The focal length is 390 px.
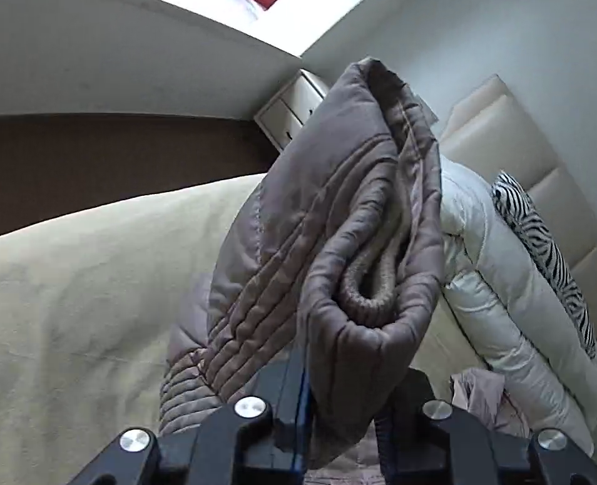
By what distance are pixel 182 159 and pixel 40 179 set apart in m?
0.57

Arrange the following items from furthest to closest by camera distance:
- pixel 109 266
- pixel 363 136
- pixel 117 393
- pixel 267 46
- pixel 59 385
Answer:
pixel 267 46
pixel 109 266
pixel 117 393
pixel 59 385
pixel 363 136

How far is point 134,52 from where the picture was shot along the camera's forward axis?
35.80 inches

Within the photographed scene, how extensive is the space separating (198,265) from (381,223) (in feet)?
0.91

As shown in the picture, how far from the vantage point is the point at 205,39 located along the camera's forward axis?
3.469 ft

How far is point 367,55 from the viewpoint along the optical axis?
1810mm

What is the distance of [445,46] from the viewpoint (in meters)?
1.63

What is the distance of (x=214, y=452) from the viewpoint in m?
0.07

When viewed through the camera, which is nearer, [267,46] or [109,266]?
[109,266]

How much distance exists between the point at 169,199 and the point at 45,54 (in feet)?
2.25

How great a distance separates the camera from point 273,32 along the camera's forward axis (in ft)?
4.93

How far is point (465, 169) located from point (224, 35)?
866 mm

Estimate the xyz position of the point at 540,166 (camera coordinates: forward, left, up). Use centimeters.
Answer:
(145.4, -108.2, 34.6)

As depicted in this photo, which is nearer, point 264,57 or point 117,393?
point 117,393

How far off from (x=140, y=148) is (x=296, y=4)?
1007mm

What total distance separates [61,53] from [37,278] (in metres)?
0.82

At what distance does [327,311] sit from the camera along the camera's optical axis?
0.243ft

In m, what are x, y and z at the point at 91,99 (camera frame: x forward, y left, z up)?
(0.955, 0.623, 0.410)

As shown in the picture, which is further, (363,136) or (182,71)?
(182,71)

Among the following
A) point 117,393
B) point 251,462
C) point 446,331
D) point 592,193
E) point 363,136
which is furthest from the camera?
point 592,193

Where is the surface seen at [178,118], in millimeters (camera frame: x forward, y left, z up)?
(1400, 482, 479)

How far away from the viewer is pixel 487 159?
59.98 inches

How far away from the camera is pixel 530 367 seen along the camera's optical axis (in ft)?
2.64
